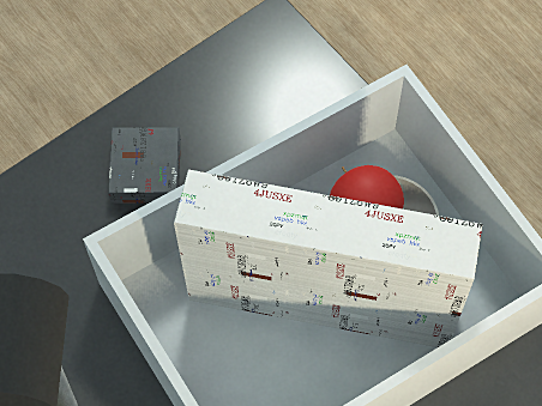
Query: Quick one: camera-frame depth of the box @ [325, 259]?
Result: Looks like 115 cm.
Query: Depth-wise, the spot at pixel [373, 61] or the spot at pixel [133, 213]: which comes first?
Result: The closer one is the spot at pixel [133, 213].
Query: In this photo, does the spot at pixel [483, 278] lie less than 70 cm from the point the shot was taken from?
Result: No
